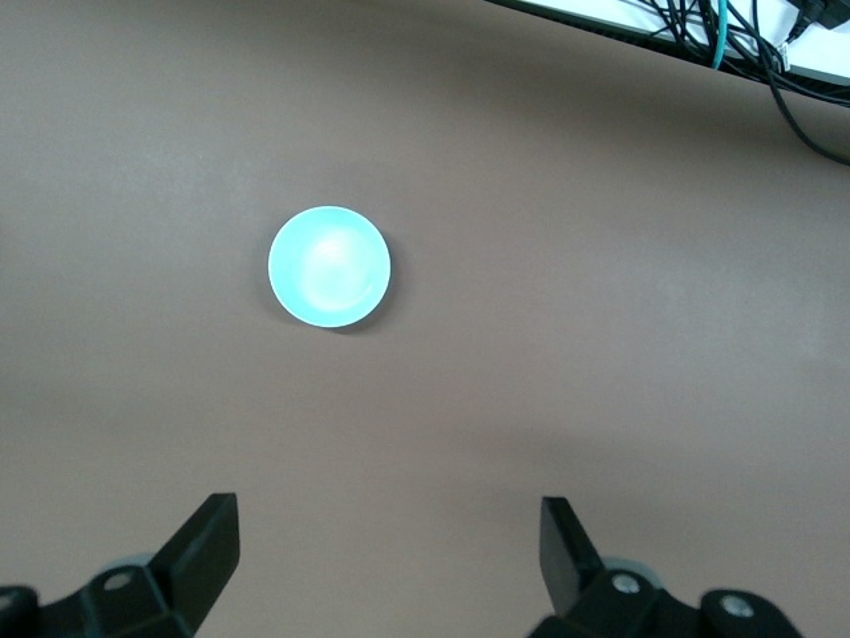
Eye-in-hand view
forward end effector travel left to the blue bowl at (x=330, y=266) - 15.3 inches.
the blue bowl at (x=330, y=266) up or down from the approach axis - Up.
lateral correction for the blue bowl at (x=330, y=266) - Left.
